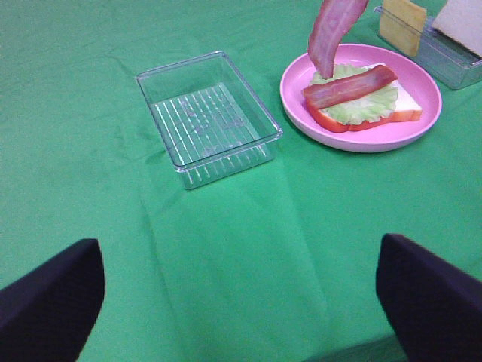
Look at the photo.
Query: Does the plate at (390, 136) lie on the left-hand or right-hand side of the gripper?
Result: Right, as far as I can tell.
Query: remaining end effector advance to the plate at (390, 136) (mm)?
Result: Looks like 356 mm.
